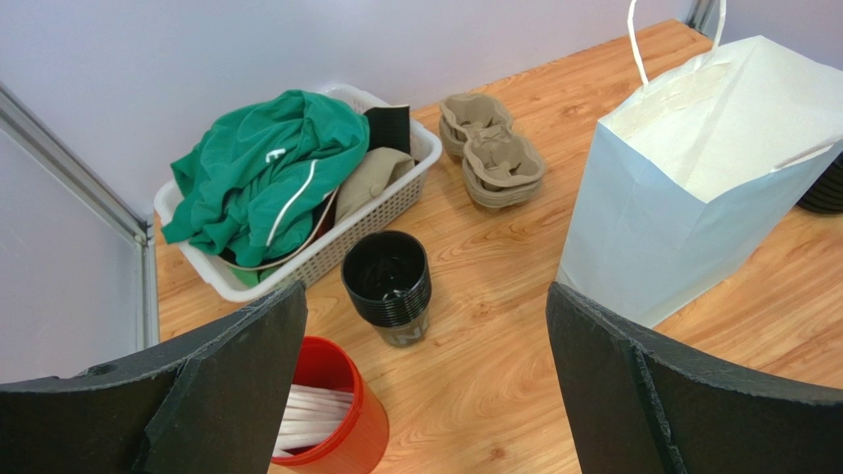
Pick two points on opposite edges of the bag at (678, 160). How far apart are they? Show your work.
Physical size ≈ 19.1 cm
Edge pixels: (593, 137), (801, 195)
Apparent size = sqrt((801 - 593)^2 + (195 - 137)^2) = 216 px
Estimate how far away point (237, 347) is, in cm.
9.5
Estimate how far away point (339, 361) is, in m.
0.418
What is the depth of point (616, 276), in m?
0.411
